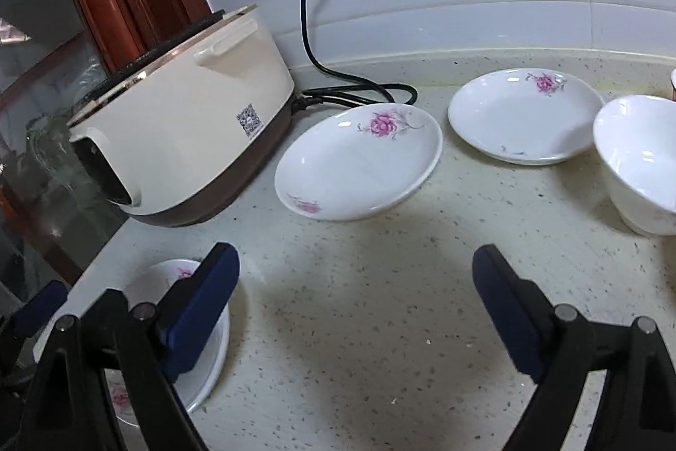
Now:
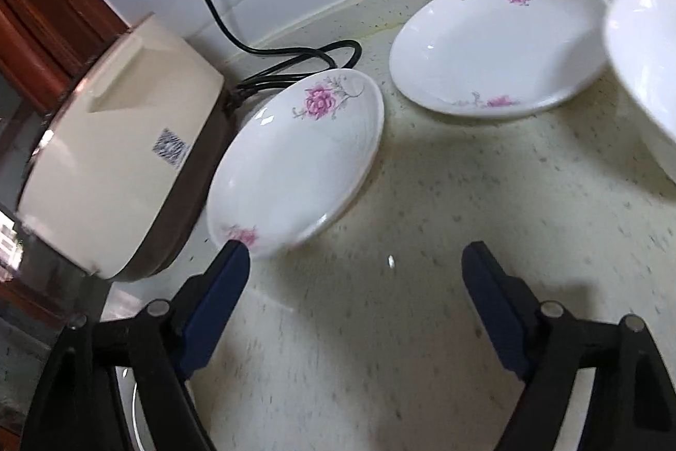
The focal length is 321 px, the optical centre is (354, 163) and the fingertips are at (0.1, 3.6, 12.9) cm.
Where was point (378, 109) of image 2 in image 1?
[438, 140]
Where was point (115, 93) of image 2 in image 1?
[223, 58]
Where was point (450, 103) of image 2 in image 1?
[486, 148]
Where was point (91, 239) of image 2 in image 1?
[151, 172]
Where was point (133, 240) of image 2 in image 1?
[191, 186]
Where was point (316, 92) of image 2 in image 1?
[381, 117]
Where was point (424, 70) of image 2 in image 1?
[473, 121]
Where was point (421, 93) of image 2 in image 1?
[468, 136]
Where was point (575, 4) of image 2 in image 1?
[583, 102]
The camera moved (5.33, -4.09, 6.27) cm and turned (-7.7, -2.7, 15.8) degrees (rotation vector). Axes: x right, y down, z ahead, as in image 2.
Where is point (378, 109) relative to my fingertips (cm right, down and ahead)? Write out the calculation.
Match in image 1: (438, 140)
Lens distortion: small
Corrected for the turn = (438, 140) rotated by (7.7, 2.7, -15.8) degrees = (441, 71)
Parallax in x = 441 - 378 = 63 px
Pixels from centre = 441 - 354 = 87 px
Depth = (focal length * move right - pixels from centre * move ahead) / parallax = (321 * 5.33 - 87 * 6.27) / 63 = (1710.93 - 545.49) / 63 = 1165.44 / 63 = 18.5 cm
Right of the camera = (x - centre x) * depth / focal length = (378 - 354) * 18.5 / 321 = 1.4 cm
Down from the camera = (y - centre y) * depth / focal length = (109 - 163) * 18.5 / 321 = -3.1 cm
Offset = (right, down, depth) - fingertips = (1.4, -3.1, 18.5) - (0.1, 3.6, 12.9) = (1.3, -6.7, 5.6) cm
Between the fingers? no
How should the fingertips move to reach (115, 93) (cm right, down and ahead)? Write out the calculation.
Match in image 1: (223, 58)
Lens distortion: too large to triangulate
Estimated depth: about 19.8 cm
Right of the camera: about -19.1 cm
Down from the camera: about -5.6 cm
Offset = (right, down, depth) - fingertips = (-19.1, -5.6, 19.8) - (0.1, 3.6, 12.9) = (-19.2, -9.2, 6.9) cm
Between the fingers? no
